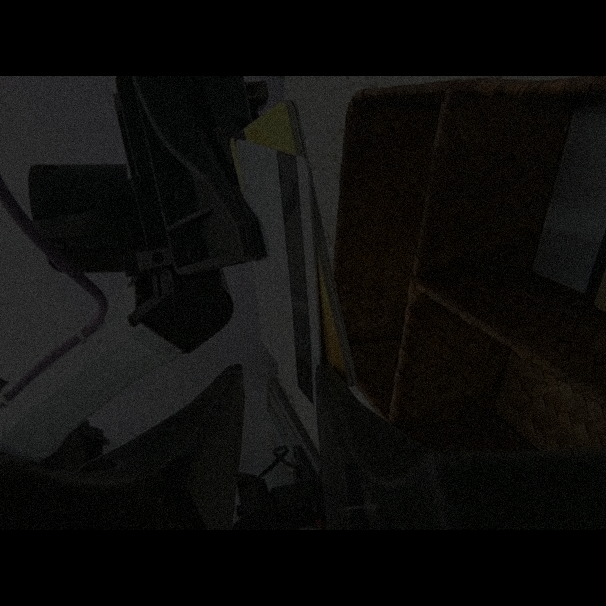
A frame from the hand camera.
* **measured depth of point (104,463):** 2.7 inches
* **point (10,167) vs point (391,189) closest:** point (391,189)
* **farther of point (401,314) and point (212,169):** point (401,314)
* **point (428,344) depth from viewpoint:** 10.2 inches
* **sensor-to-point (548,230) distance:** 9.6 inches
